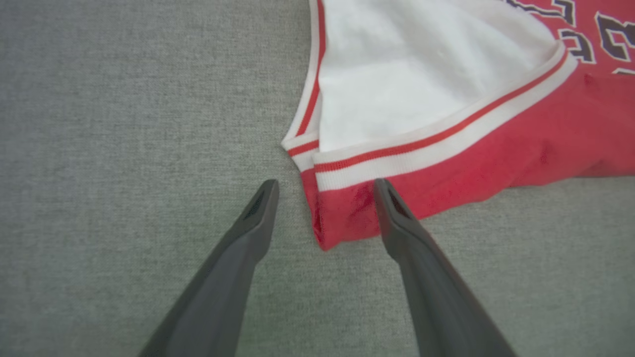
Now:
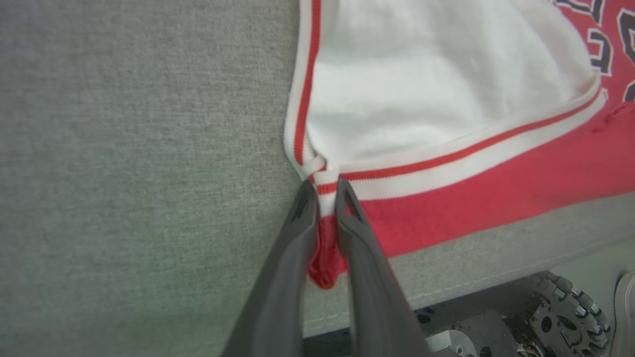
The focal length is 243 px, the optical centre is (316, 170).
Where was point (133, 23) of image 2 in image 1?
[219, 214]
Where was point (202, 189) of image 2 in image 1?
[265, 344]
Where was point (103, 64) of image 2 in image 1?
[196, 247]
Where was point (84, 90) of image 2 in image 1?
[182, 268]
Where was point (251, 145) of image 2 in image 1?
[304, 306]
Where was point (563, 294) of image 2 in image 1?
out of view
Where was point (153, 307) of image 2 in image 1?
out of view
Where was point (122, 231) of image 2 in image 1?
out of view
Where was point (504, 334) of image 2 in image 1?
out of view
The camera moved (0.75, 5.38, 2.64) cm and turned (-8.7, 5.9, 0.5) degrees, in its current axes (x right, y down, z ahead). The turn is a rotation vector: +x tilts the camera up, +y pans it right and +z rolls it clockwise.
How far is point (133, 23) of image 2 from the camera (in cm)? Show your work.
In image 1: (219, 214)
Lens distortion: too large to triangulate
Depth ≈ 7.9 cm
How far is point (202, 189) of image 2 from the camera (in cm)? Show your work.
In image 1: (265, 344)
Lens distortion: small
Without the rotation = (265, 344) rotated by (8.7, -5.9, -0.5) degrees = (245, 297)
Parallax in y = 297 - 189 = 108 px
Pixels from centre = 297 - 170 = 127 px
Depth = (focal length · move down - pixels from centre · move ahead) / parallax = (243 · 5.38 - 127 · 2.64) / 108 = (1307.34 - 335.28) / 108 = 972.06 / 108 = 9.0 cm
